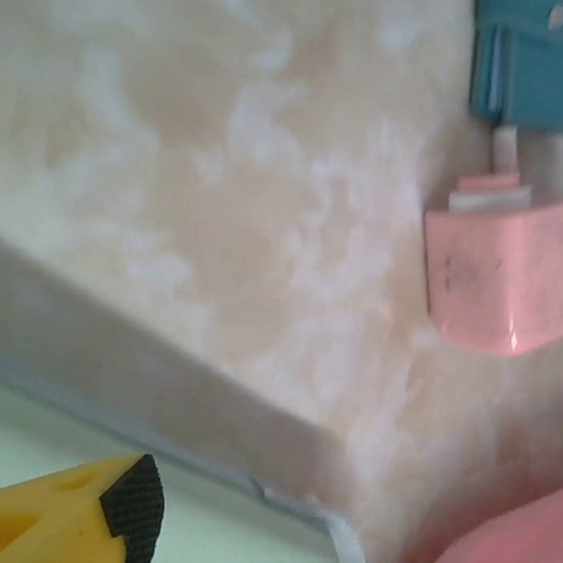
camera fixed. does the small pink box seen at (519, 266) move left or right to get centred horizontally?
left

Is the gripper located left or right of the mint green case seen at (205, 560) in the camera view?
right

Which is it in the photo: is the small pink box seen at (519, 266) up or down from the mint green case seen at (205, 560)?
up

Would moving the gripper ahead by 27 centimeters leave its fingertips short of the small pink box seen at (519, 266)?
no

